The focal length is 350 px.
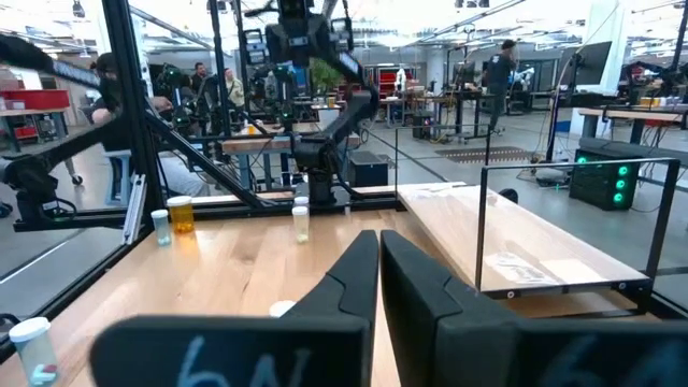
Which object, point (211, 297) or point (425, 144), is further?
point (425, 144)

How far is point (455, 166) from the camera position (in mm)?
3313

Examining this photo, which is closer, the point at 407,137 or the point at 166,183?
the point at 166,183

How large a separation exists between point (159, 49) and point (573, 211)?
446.1 centimetres

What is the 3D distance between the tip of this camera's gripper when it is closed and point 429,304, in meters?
0.05

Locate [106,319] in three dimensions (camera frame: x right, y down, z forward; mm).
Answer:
(-291, 159, 420)

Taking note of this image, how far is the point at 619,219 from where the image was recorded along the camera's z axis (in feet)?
8.99

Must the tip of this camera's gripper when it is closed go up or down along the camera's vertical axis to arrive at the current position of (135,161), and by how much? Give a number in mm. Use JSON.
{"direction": "up", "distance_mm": 76}

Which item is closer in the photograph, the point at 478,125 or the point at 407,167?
the point at 407,167

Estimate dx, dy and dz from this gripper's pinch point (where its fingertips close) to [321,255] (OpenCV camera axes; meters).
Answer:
(-0.047, 0.088, 0.460)

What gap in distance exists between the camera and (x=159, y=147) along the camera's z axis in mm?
726

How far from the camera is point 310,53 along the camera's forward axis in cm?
58.7

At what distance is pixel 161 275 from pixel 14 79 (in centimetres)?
422.6

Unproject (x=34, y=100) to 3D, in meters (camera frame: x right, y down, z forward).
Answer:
(-3.003, -0.866, 3.325)

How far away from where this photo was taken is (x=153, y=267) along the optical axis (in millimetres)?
553

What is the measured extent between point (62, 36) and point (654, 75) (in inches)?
225.50

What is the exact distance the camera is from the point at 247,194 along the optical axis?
2.484ft

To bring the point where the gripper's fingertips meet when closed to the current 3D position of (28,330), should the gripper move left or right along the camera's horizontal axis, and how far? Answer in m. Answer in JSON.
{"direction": "left", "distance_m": 0.301}

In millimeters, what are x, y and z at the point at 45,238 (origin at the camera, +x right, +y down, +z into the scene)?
(-1852, 300, 2124)

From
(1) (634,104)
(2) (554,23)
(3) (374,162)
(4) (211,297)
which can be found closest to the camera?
(4) (211,297)

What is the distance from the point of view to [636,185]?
3.36m

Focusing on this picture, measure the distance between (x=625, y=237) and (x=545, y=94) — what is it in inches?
90.08

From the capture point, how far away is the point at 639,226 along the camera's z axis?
260.6 cm

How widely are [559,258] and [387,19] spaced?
4227mm

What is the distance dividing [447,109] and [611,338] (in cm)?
453.0

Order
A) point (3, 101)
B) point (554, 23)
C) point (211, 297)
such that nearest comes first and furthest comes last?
point (211, 297), point (3, 101), point (554, 23)

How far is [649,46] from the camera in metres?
3.38
